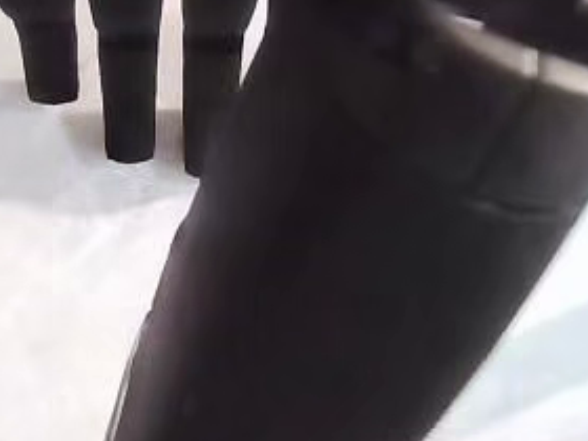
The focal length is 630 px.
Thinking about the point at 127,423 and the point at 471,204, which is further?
the point at 127,423

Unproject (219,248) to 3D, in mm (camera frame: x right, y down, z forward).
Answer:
(-8, 3, 67)

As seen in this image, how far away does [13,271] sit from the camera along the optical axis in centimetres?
19.0

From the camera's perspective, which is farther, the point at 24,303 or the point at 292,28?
the point at 24,303

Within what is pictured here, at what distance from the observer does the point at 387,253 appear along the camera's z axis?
0.194 feet

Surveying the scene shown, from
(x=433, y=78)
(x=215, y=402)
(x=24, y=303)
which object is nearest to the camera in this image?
(x=433, y=78)

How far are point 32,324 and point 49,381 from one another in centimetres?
2.0

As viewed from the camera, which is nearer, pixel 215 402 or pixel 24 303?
pixel 215 402

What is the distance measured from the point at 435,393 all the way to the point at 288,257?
22mm

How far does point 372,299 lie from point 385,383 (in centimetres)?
1.1

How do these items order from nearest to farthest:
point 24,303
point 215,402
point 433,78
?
point 433,78
point 215,402
point 24,303

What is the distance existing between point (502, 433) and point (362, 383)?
18.5 centimetres

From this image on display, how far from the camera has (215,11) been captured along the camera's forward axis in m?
0.134

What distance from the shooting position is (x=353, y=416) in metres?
0.071

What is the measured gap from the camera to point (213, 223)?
6.7cm

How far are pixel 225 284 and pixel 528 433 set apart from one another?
19.9 cm

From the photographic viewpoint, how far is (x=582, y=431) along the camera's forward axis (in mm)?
240

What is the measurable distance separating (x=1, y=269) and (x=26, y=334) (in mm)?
23

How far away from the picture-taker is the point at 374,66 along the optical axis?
2.05 inches

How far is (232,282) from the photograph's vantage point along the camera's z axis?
6.6cm

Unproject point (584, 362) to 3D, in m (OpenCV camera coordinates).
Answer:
(0.094, 0.045, 0.234)

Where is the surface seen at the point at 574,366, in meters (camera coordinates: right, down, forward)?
(0.090, 0.047, 0.234)

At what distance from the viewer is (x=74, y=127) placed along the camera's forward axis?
18.4 cm
